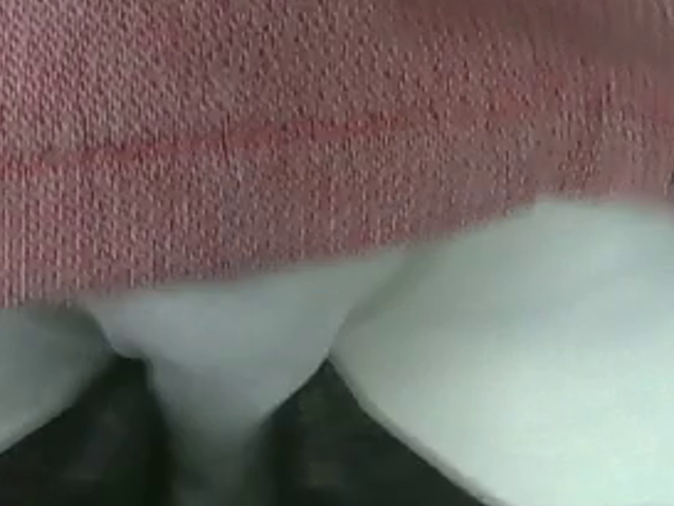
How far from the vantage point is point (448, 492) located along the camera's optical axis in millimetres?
86

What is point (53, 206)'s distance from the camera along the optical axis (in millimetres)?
95

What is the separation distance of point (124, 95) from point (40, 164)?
11mm

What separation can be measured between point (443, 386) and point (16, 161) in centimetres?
6.6

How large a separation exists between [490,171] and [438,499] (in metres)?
0.039

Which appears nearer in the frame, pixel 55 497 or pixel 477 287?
pixel 55 497

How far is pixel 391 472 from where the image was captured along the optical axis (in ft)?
0.294

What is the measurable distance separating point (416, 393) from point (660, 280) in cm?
3.8

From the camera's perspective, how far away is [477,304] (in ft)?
0.427

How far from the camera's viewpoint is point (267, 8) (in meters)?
0.095

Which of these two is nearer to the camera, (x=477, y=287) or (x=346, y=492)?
(x=346, y=492)

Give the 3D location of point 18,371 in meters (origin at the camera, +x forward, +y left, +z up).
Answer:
(0.116, 0.039, -0.014)

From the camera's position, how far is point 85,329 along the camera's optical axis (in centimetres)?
11.6

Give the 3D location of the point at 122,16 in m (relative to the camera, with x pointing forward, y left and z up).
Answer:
(0.092, 0.021, 0.023)

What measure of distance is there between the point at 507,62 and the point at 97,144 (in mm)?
43

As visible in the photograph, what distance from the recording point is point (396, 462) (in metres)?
0.092

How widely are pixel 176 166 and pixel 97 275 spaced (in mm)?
14

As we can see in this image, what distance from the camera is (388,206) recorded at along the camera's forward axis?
10.3 cm

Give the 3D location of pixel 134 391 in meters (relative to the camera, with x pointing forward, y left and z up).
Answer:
(0.110, 0.023, -0.016)

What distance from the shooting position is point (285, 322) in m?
0.111
